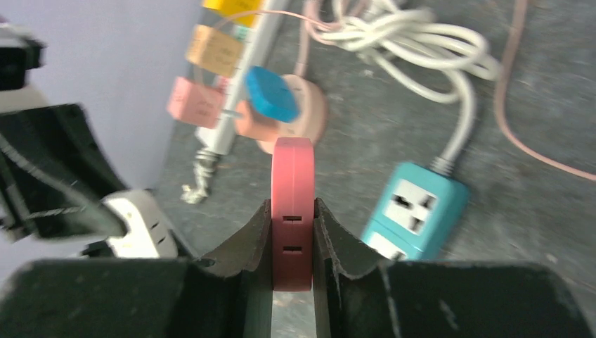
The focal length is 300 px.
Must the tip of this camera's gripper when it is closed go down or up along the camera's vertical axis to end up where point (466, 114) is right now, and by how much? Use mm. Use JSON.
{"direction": "up", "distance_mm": 60}

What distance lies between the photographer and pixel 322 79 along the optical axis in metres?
0.377

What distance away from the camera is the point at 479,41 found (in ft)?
0.695

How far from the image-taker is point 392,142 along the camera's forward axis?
29.1cm

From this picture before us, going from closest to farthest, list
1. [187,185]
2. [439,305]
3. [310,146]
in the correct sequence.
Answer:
[439,305] < [310,146] < [187,185]

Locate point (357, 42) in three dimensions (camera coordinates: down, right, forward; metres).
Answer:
(-0.113, 0.054, 0.268)

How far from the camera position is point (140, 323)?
0.031 metres

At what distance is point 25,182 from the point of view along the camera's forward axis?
230 millimetres

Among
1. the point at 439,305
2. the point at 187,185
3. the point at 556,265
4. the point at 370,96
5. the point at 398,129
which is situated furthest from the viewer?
the point at 187,185

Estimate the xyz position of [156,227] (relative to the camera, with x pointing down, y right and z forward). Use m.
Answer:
(0.044, -0.106, 0.229)

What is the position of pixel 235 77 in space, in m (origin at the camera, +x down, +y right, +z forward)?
(-0.145, -0.096, 0.477)

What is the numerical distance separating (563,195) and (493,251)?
0.185 feet

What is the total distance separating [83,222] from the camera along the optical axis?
0.231 meters

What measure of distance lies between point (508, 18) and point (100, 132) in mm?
766

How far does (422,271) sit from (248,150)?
0.453 metres

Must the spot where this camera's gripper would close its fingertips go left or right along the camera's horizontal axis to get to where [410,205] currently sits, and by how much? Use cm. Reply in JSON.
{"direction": "right", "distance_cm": 9.0}

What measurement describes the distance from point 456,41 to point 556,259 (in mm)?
161

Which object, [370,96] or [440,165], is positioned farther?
[370,96]

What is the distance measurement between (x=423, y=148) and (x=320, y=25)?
207 millimetres

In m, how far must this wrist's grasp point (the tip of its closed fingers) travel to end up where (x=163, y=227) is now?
0.135

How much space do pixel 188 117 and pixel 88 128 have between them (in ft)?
0.692

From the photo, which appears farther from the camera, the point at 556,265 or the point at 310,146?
the point at 556,265

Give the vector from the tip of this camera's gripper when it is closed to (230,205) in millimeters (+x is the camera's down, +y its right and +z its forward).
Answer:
(41, -105, 341)

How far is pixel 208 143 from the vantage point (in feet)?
1.682

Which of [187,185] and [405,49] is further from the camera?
[187,185]

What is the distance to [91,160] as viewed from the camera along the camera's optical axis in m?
0.239

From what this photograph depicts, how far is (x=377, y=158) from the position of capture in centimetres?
30.1
